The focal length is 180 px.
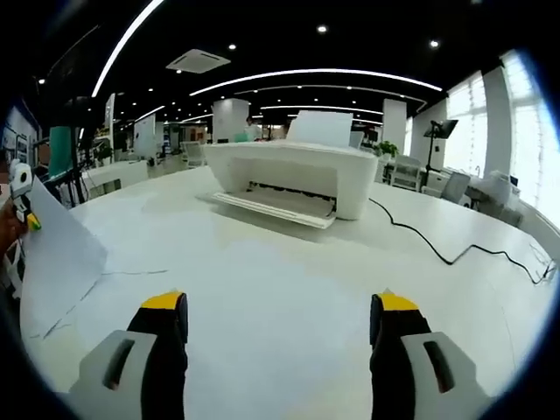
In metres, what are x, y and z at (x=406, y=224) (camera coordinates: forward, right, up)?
(0.372, 0.311, -0.029)

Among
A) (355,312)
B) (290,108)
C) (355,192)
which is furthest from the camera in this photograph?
(290,108)

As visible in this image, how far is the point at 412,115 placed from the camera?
419.9 centimetres

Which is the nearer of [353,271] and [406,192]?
[353,271]

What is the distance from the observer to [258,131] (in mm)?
4268

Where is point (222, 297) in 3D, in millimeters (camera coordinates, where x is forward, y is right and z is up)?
(183, -63, -94)

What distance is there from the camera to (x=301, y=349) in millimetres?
128

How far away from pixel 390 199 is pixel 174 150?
5828mm

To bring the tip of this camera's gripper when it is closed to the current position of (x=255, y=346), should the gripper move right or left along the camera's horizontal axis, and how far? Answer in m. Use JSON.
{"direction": "left", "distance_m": 0.033}

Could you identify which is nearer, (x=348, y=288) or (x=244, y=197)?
(x=348, y=288)

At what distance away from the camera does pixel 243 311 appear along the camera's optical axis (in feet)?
0.55

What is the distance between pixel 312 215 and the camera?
1.190 ft

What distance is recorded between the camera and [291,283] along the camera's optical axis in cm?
21.0

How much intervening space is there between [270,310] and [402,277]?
0.19 m

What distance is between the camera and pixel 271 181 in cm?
46.5

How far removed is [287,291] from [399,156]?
3222 mm

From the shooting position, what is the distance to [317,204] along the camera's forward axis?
1.382 ft

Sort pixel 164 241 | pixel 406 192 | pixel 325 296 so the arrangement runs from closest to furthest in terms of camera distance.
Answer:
pixel 325 296, pixel 164 241, pixel 406 192

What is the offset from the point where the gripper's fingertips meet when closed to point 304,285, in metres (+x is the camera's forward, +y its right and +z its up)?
(0.080, 0.018, -0.032)

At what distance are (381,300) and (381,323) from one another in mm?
21

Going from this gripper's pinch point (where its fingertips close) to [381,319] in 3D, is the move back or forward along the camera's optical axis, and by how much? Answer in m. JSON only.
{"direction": "back", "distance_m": 0.056}

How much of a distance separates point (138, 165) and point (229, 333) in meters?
2.22

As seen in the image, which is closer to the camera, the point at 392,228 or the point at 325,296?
the point at 325,296

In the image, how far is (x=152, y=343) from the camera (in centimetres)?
4.9

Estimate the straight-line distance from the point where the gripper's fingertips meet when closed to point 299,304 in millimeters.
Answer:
69

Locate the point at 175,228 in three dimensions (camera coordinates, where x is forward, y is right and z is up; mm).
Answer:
(315, -200, -31)

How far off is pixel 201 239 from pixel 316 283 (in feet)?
0.65
